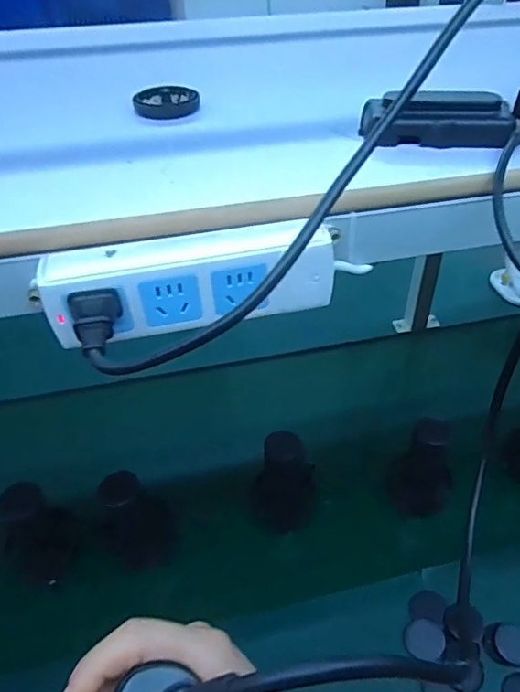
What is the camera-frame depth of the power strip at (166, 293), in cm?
32.5
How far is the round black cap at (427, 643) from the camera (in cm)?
70.2
